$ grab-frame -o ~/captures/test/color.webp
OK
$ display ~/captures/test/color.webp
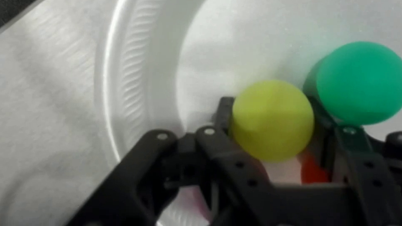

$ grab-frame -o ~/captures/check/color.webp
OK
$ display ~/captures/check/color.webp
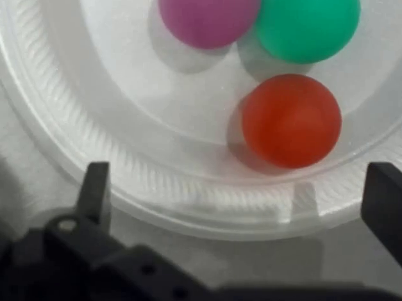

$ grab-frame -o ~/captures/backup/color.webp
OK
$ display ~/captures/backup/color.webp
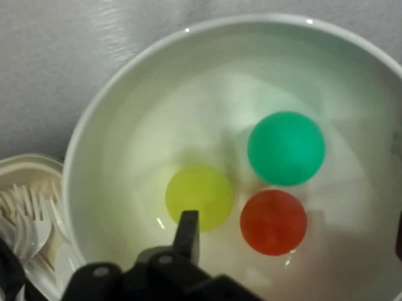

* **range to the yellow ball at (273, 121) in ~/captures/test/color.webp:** 14.1 cm.
